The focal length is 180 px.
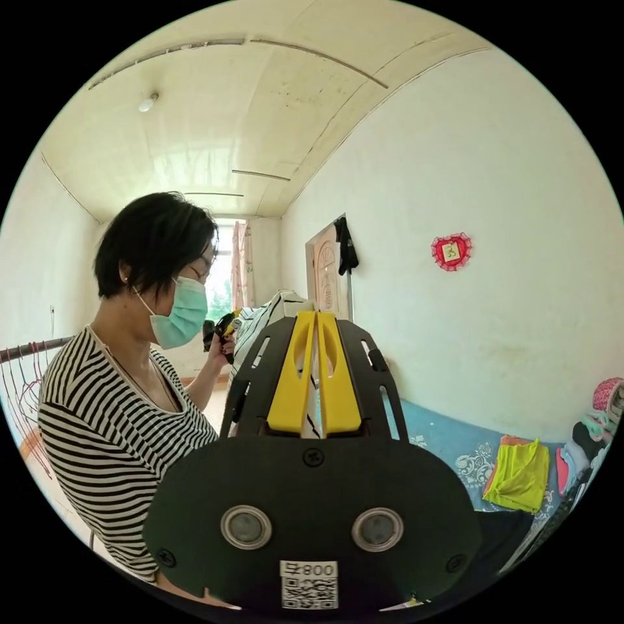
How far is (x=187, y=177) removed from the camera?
1954 millimetres

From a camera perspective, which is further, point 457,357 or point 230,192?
point 230,192

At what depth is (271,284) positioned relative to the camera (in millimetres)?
3878

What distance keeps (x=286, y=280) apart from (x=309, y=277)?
102.2 cm

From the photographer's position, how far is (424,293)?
3.915ft

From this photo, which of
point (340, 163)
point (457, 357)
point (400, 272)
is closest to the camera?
point (457, 357)

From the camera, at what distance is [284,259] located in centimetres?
375.4

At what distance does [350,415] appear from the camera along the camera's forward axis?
6.2 centimetres

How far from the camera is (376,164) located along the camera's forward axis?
138.4cm

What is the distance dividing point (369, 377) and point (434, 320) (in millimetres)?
1347

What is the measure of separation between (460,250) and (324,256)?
1.798m

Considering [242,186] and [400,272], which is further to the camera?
[242,186]

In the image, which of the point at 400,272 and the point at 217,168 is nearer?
the point at 400,272

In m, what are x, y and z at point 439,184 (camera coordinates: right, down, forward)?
(0.901, -0.959, 0.921)

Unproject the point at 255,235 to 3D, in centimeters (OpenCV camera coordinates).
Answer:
(-129.7, -182.8, 369.8)

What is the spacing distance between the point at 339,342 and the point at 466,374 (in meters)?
1.332

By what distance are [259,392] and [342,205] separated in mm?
2376

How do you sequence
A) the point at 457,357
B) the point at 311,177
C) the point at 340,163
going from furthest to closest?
the point at 311,177 → the point at 340,163 → the point at 457,357

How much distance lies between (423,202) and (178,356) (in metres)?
4.288

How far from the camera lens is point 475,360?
865 millimetres

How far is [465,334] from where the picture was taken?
3.065 feet

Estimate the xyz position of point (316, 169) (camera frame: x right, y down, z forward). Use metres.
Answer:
(0.032, -2.392, 2.390)

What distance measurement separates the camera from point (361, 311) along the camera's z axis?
1846mm
